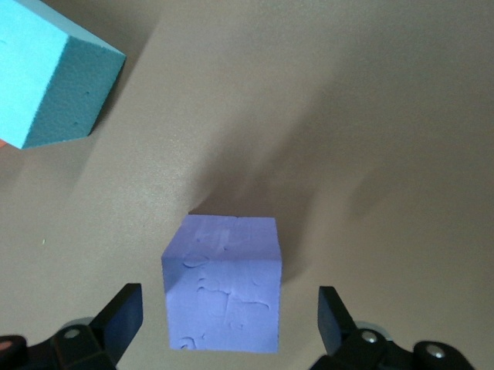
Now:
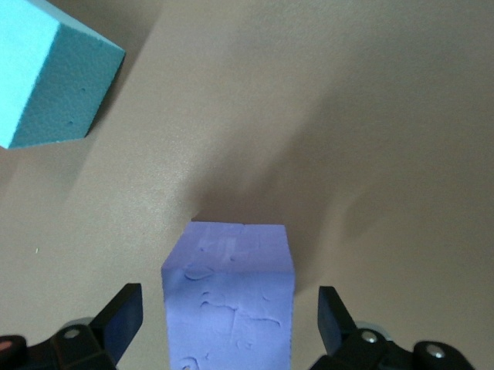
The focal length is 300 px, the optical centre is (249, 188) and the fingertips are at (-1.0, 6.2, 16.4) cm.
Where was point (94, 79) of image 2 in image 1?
[97, 82]
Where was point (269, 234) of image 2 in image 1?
[260, 226]
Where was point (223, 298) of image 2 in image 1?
[217, 283]
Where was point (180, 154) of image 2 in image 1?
[177, 152]
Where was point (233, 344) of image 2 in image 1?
[227, 325]
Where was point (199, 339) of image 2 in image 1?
[196, 321]
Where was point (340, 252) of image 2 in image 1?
[329, 242]
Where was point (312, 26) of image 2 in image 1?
[300, 33]
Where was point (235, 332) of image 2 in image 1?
[229, 314]
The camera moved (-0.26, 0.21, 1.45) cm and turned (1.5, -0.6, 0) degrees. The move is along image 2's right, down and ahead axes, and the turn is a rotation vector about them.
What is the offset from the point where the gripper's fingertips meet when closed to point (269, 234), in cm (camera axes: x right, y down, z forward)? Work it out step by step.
In image 1: (260, 226)
Lens distortion: small
With the camera's turn undone = (260, 226) rotated by (-1.5, 0.6, 0) degrees = (263, 234)
Parallax in x = 263 - 269 = -6 px, too small to triangulate
Depth by eye ~ 17.8 cm
Right of the camera = (x - centre x) * depth / focal length = (269 - 249) * 17.8 / 300 = 1.2 cm
Down from the camera = (y - centre y) * depth / focal length = (234 - 188) * 17.8 / 300 = 2.7 cm
From the fingertips = (right, down, depth) - fingertips = (1.2, 2.7, 17.8) - (-1.0, 6.2, 16.4) = (2.2, -3.5, 1.4) cm
Is that point where the fingertips would close? no
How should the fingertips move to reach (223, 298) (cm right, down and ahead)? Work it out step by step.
In image 1: (217, 283)
Lens distortion: small
With the camera's turn undone = (217, 283) rotated by (-1.5, 0.6, 0) degrees = (220, 292)
Parallax in y = 292 - 298 = -6 px, too small to triangulate
Depth by eye ~ 14.2 cm
Right of the camera = (x - centre x) * depth / focal length = (223 - 249) * 14.2 / 300 = -1.2 cm
Down from the camera = (y - centre y) * depth / focal length = (298 - 188) * 14.2 / 300 = 5.2 cm
From the fingertips = (right, down, depth) - fingertips = (-1.2, 5.2, 14.2) - (-1.0, 6.2, 16.4) = (-0.2, -1.0, -2.2) cm
Is that point where the fingertips would close? maybe
